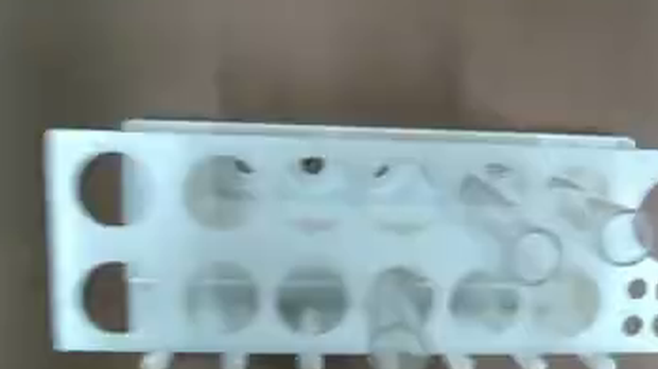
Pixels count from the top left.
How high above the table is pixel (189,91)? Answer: 0.000 m
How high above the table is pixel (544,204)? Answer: 0.096 m
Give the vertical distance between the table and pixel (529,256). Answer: 0.097 m
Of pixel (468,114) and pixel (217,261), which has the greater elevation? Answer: pixel (217,261)
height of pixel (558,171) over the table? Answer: 0.096 m
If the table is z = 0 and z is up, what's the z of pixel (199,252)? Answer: 0.096 m
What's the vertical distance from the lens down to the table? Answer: 0.321 m
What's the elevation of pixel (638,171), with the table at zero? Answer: 0.097 m
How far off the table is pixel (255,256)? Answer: 0.096 m
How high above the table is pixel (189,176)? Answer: 0.095 m
